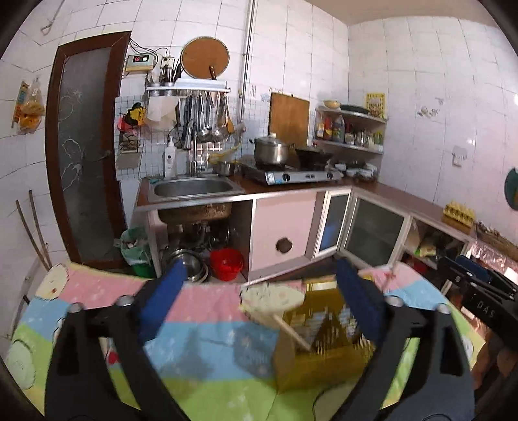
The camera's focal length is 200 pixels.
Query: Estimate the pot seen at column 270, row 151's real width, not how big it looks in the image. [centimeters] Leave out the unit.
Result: 23.8
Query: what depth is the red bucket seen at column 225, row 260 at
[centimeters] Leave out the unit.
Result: 129.6
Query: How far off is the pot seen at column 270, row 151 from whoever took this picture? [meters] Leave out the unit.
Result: 1.262
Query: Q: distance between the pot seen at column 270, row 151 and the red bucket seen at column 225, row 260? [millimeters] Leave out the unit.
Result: 780
